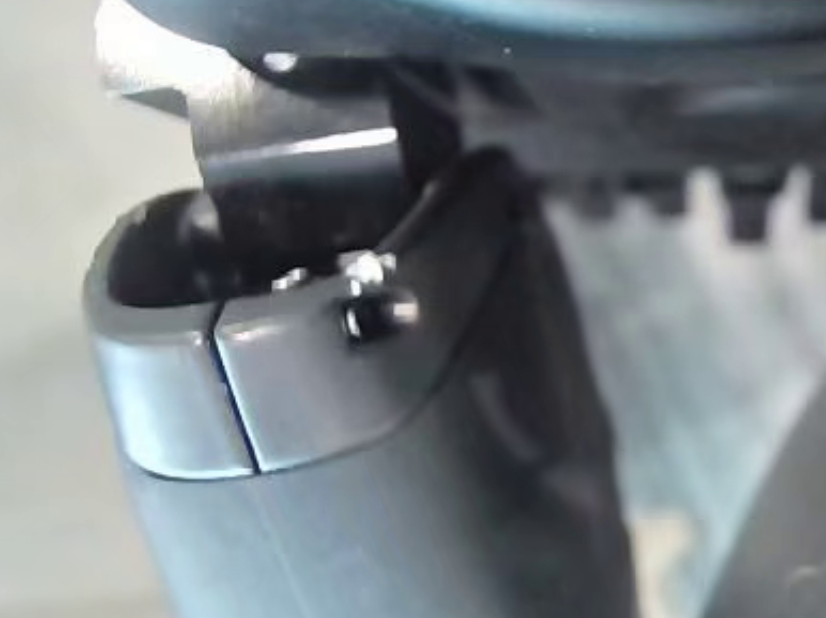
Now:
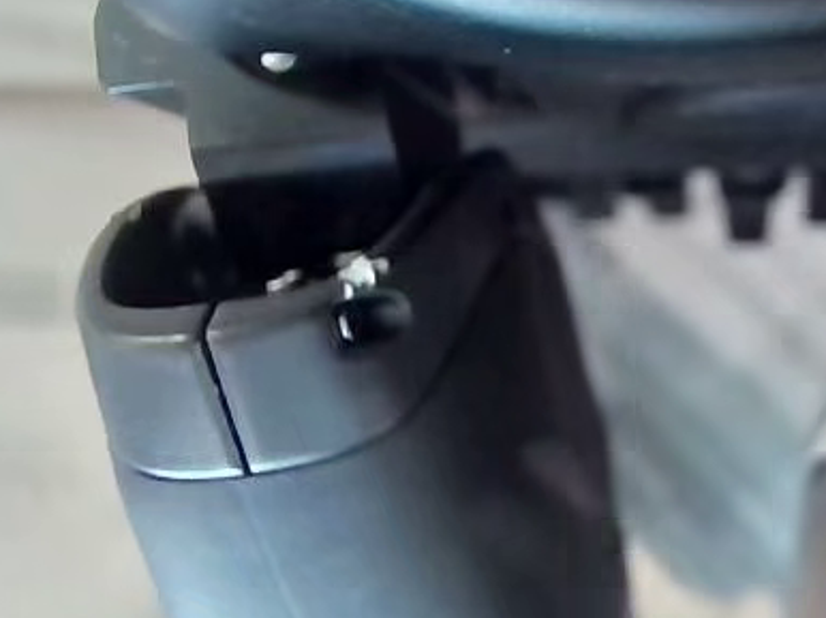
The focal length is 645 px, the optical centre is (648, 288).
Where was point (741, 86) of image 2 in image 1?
on the gripper
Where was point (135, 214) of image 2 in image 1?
on the gripper
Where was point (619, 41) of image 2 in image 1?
on the gripper
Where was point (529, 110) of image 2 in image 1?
on the gripper
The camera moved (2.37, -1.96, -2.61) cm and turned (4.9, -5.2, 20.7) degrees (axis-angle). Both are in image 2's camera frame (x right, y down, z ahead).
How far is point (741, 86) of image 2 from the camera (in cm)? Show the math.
In image 1: it moves with the camera, so can't triangulate
Depth ≈ 6.0 cm
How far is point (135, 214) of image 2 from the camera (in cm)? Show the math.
In image 1: it moves with the camera, so can't triangulate
Depth ≈ 6.0 cm
